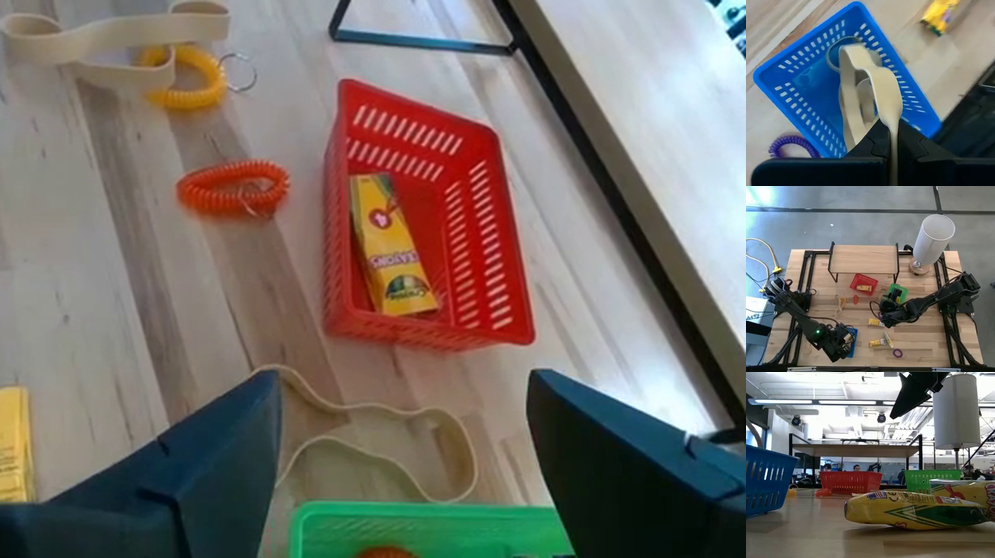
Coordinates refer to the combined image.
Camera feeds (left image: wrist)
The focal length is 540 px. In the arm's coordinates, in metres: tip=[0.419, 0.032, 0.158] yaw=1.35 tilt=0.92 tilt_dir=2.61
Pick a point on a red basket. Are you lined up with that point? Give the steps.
Red basket: pixel (487, 282)
Where the gripper would land, going straight down: (250, 499)
Gap right in the image ≈ 0.124 m
Gap up in the image ≈ 0.128 m
Image right, in the arm's axes = (cos(yaw), sin(yaw)) = (cos(1.35), sin(1.35)) = (0.219, 0.976)
Image up, in the arm's axes = (-sin(yaw), cos(yaw)) = (-0.976, 0.219)
Move = gap right · image right + gap up · image up = 0.124 · (0.219, 0.976) + 0.128 · (-0.976, 0.219) = (-0.098, 0.149) m
Goal = tip + move = (0.419, 0.032) + (-0.098, 0.149) = (0.321, 0.181) m
Distance to move = √((-0.098)² + 0.149²) = 0.178 m
Lined up (within 0.02 m)? 0.178 ≥ 0.02, so no
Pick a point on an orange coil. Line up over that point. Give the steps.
Orange coil: pixel (234, 187)
Where the gripper would land, going straight down: (250, 499)
Gap right in the image ≈ -0.030 m
Gap up in the image ≈ 0.169 m
Image right, in the arm's axes = (cos(yaw), sin(yaw)) = (cos(1.35), sin(1.35)) = (0.219, 0.976)
Image up, in the arm's axes = (-sin(yaw), cos(yaw)) = (-0.976, 0.219)
Move = gap right · image right + gap up · image up = -0.030 · (0.219, 0.976) + 0.169 · (-0.976, 0.219) = (-0.172, 0.008) m
Goal = tip + move = (0.419, 0.032) + (-0.172, 0.008) = (0.247, 0.040) m
Distance to move = √((-0.172)² + 0.008²) = 0.172 m
Lined up before moving (within 0.02 m)? 0.172 ≥ 0.02, so no
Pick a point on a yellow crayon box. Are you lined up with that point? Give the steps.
Yellow crayon box: pixel (387, 248)
Where the gripper would land, going straight down: (250, 499)
Gap right in the image ≈ 0.062 m
Gap up in the image ≈ 0.142 m
Image right, in the arm's axes = (cos(yaw), sin(yaw)) = (cos(1.35), sin(1.35)) = (0.219, 0.976)
Image up, in the arm's axes = (-sin(yaw), cos(yaw)) = (-0.976, 0.219)
Move = gap right · image right + gap up · image up = 0.062 · (0.219, 0.976) + 0.142 · (-0.976, 0.219) = (-0.125, 0.092) m
Goal = tip + move = (0.419, 0.032) + (-0.125, 0.092) = (0.294, 0.124) m
Distance to move = √((-0.125)² + 0.092²) = 0.155 m
Lined up (within 0.02 m)? 0.155 ≥ 0.02, so no
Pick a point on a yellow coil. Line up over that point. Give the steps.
Yellow coil: pixel (189, 75)
Where the gripper would land, going straight down: (250, 499)
Gap right in the image ≈ -0.068 m
Gap up in the image ≈ 0.246 m
Image right, in the arm's axes = (cos(yaw), sin(yaw)) = (cos(1.35), sin(1.35)) = (0.219, 0.976)
Image up, in the arm's axes = (-sin(yaw), cos(yaw)) = (-0.976, 0.219)
Move = gap right · image right + gap up · image up = -0.068 · (0.219, 0.976) + 0.246 · (-0.976, 0.219) = (-0.255, -0.012) m
Goal = tip + move = (0.419, 0.032) + (-0.255, -0.012) = (0.164, 0.020) m
Distance to move = √((-0.255)² + (-0.012)²) = 0.255 m
Lined up before moving (within 0.02 m)? 0.255 ≥ 0.02, so no
